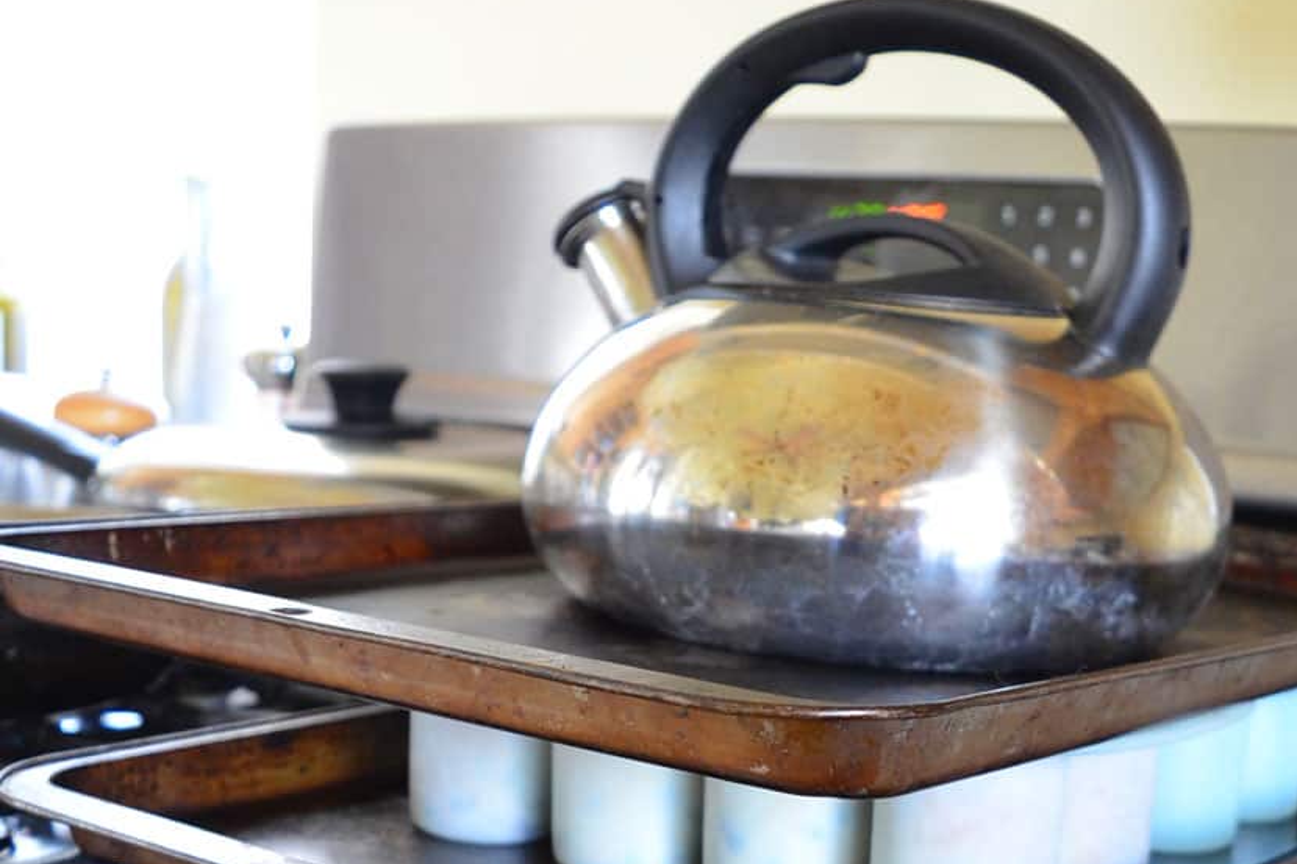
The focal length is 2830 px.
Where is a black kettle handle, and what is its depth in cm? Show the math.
Pixel: (949, 32)
Edge pixels: (693, 92), (1183, 200)
Span in the image = √((1183 - 693)² + (200 - 92)²) = 502 px
Real span ≈ 14.7 cm
Distance from the camera = focal length · real span / span in the image = 2830 · 14.7 / 502 = 82.9 cm
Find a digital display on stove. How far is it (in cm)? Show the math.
Pixel: (925, 199)
Edge pixels: (730, 199), (1099, 222)
Span in the image = √((1099 - 730)² + (222 - 199)²) = 370 px
Real span ≈ 16.3 cm
Distance from the camera = focal length · real span / span in the image = 2830 · 16.3 / 370 = 124.7 cm
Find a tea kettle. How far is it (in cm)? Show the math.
Pixel: (882, 396)
Edge pixels: (572, 374), (1197, 424)
Span in the image = √((1197 - 572)² + (424 - 374)²) = 627 px
Real span ≈ 17.8 cm
Distance from the camera = focal length · real span / span in the image = 2830 · 17.8 / 627 = 80.3 cm
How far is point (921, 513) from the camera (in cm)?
76.2
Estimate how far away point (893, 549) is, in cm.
76.3
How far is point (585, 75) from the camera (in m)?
1.559
